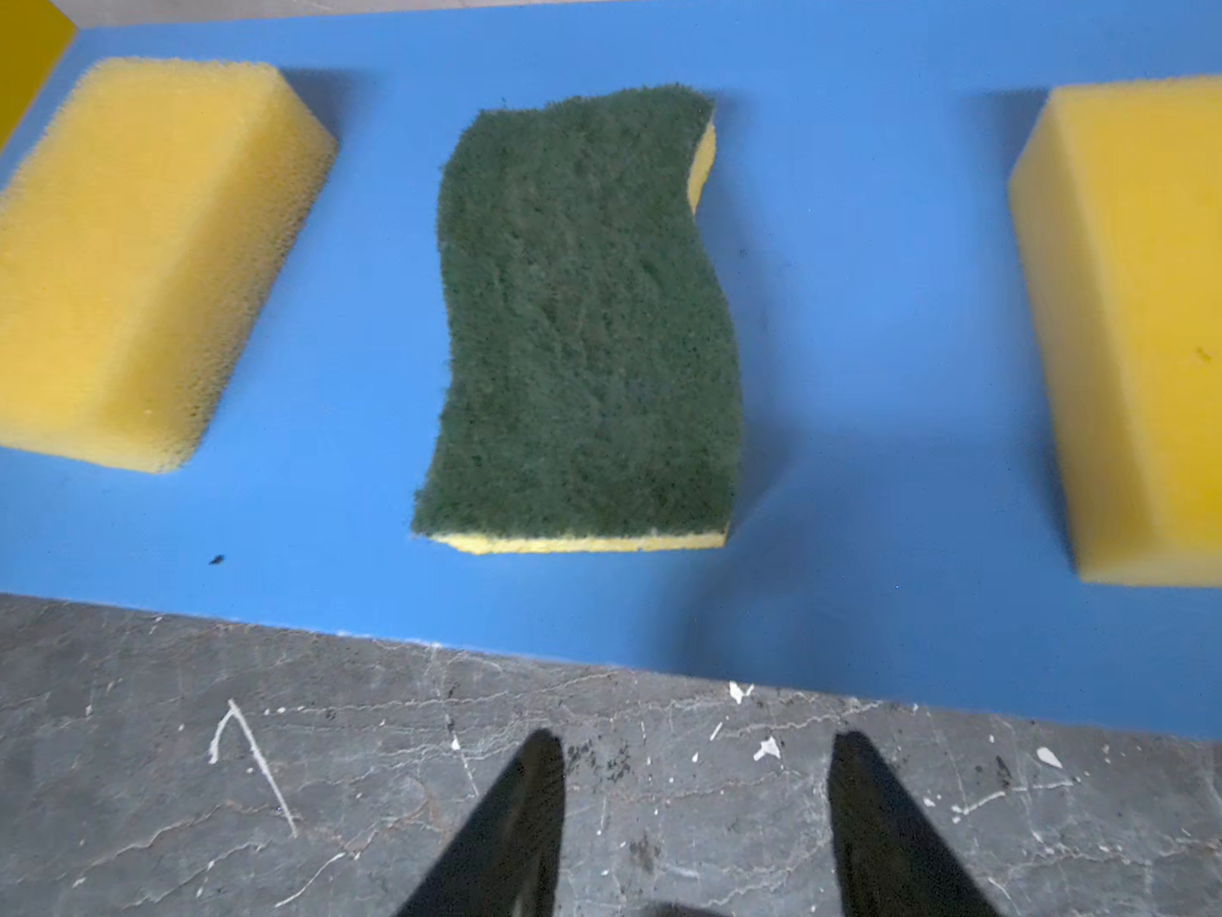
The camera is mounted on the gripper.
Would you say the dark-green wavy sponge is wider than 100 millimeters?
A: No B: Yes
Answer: A: No
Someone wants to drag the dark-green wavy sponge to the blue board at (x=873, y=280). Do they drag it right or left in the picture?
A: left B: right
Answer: B: right
